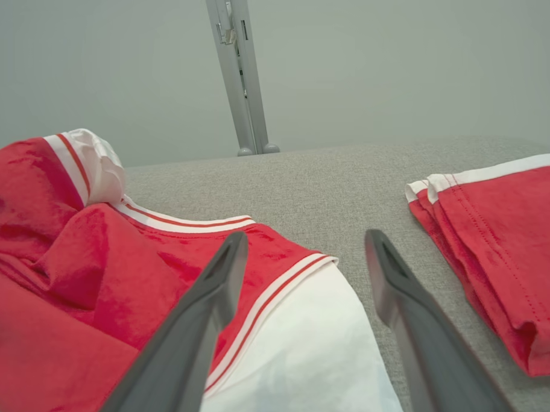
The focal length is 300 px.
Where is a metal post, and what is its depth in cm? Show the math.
Location: (237, 78)
Opposite edges: (223, 80), (258, 72)
Size in pixels = √((258 - 223)² + (80 - 72)²) = 36 px
Real size ≈ 6.7 cm
Depth = focal length × real size / size in pixels = 300 × 6.7 / 36 = 55.8 cm
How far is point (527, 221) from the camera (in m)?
0.178
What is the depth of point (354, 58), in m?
0.554
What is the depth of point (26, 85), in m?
0.557
